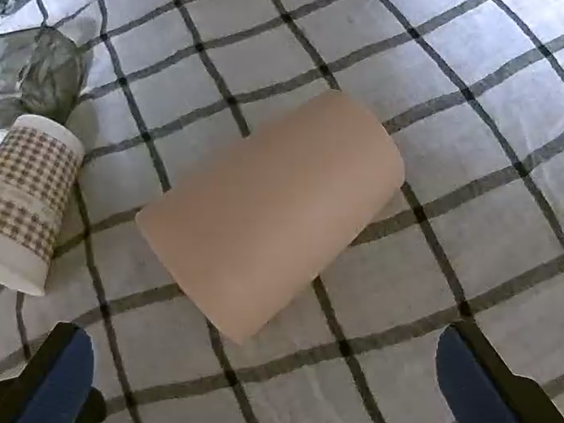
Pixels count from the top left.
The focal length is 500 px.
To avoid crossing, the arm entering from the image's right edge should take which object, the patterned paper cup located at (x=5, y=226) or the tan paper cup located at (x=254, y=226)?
the tan paper cup
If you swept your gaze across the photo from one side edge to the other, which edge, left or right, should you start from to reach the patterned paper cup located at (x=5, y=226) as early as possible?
left
